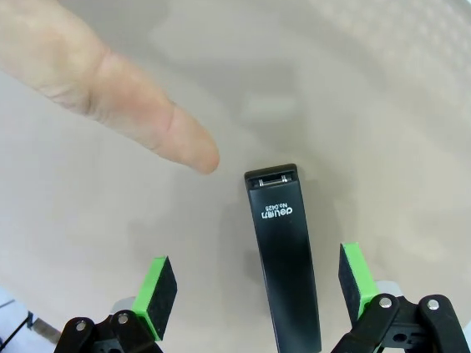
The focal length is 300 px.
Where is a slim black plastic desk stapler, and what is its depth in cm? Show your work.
Position in the image: (286, 267)
Endpoints: (262, 267), (312, 257)
Size in the image = √((312 − 262)² + (267 − 257)²) = 51 px
True size ≈ 2.8 cm
Depth = focal length × true size ÷ size in the image = 300 × 2.8 ÷ 51 = 16.5 cm
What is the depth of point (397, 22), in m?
0.157
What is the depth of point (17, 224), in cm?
21.9
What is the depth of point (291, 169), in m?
0.166
